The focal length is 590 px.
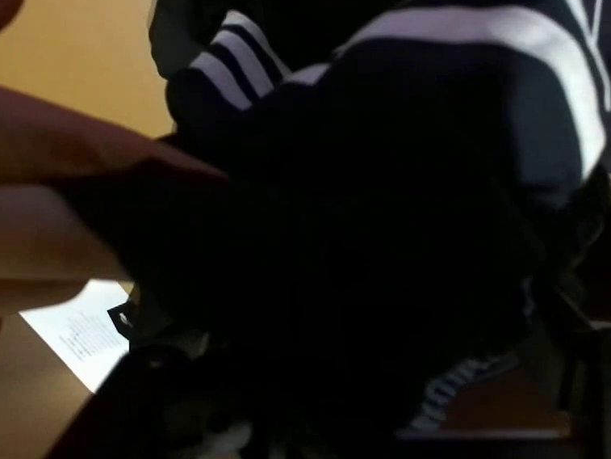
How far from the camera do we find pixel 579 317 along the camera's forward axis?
137 millimetres

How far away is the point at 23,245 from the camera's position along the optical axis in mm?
120

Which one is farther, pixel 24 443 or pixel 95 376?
pixel 95 376

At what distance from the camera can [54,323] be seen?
1.967 feet

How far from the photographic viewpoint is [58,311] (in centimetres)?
59.2

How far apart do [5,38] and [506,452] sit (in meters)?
0.555

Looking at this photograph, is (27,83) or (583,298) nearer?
(583,298)

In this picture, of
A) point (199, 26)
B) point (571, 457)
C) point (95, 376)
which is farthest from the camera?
point (95, 376)

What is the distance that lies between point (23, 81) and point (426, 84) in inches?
19.66

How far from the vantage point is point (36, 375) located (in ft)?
1.927

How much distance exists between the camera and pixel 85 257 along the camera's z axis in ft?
0.421

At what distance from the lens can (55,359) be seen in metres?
0.618

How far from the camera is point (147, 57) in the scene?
50.3 cm

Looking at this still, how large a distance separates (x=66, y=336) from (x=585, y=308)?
48.9 cm

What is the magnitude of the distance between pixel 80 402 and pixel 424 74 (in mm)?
602

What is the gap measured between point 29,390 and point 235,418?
21.04 inches

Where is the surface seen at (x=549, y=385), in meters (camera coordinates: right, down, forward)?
(0.058, 0.037, 0.140)

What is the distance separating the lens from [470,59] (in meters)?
0.134

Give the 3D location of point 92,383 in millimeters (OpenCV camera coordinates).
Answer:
(-232, 168, 636)

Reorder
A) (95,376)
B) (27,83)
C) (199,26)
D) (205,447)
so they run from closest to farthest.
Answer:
(205,447) < (199,26) < (27,83) < (95,376)

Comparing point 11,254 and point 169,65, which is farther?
point 169,65

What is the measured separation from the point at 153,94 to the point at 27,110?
415 millimetres

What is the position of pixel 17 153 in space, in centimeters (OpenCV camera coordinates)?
(-5.7, -1.5, 11.6)
